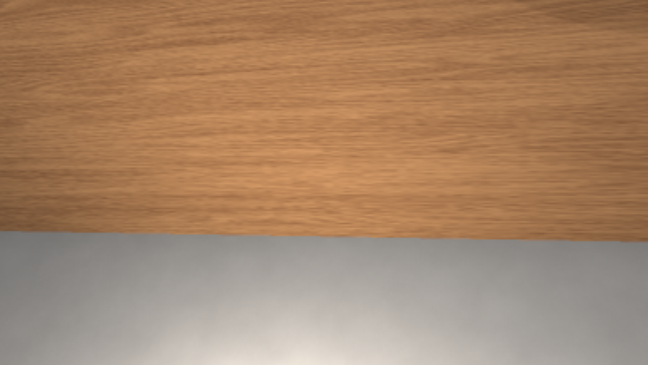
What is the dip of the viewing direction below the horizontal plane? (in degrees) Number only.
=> 37
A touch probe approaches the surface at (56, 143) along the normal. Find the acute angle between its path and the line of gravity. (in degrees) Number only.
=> 0
